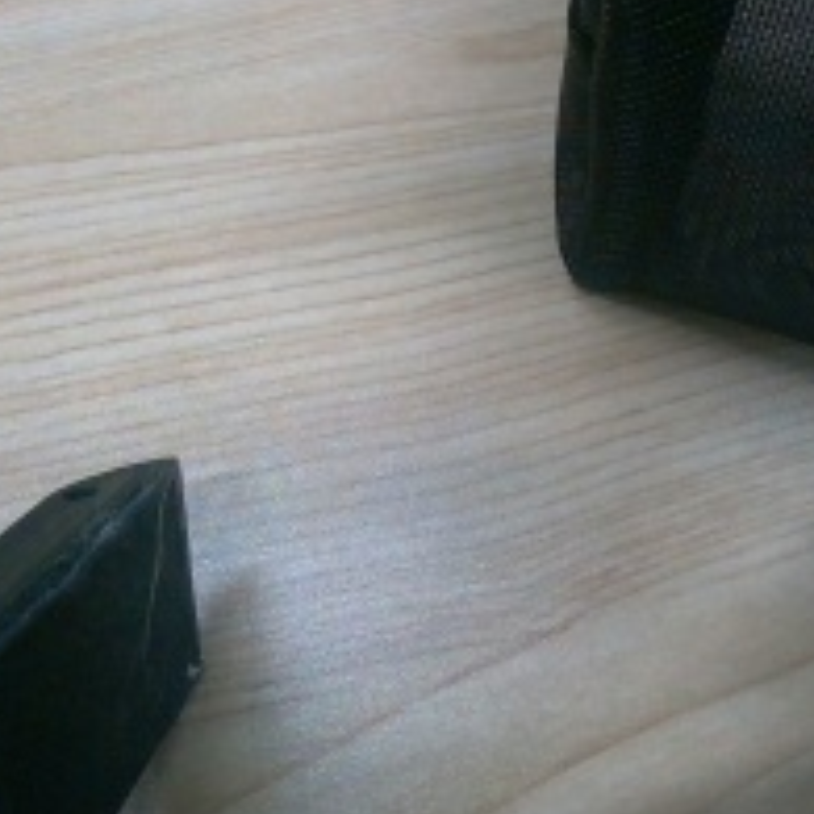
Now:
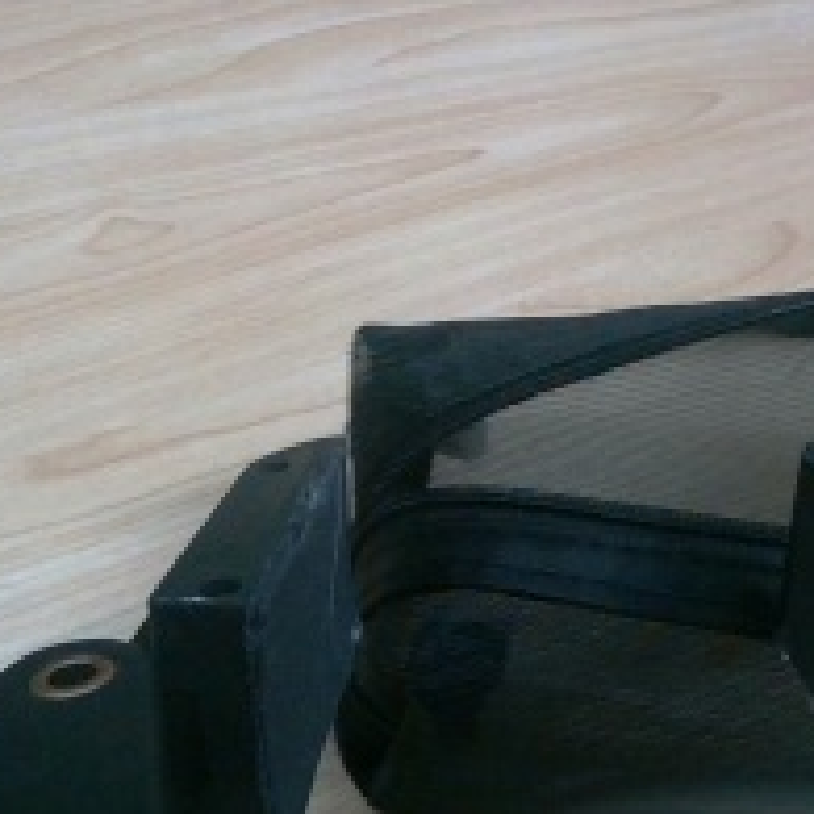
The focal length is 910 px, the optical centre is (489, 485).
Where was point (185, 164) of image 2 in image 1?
out of view
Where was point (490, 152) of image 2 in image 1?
out of view
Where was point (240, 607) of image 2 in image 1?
on the gripper
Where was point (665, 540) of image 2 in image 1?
moved
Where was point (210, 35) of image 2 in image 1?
out of view
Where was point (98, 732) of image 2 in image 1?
on the gripper
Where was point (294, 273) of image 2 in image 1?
out of view
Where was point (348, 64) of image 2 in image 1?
out of view
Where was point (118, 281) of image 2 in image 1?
out of view
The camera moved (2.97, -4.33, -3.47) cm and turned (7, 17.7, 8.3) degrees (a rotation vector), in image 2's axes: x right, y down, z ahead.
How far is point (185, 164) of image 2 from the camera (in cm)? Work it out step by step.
In image 1: out of view, so can't triangulate
Depth by eye: about 23.3 cm
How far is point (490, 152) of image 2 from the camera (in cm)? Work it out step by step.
In image 1: out of view, so can't triangulate
Depth by eye: about 26.1 cm
